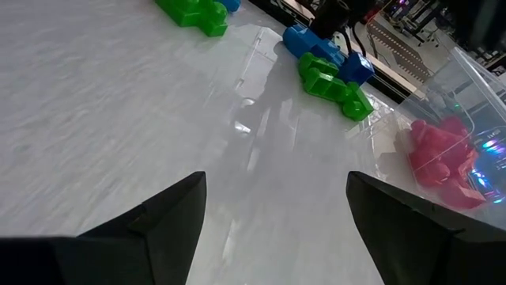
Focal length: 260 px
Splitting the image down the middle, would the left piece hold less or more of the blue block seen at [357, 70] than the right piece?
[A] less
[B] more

[A]

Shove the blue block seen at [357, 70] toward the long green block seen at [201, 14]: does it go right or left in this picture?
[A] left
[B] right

[A]

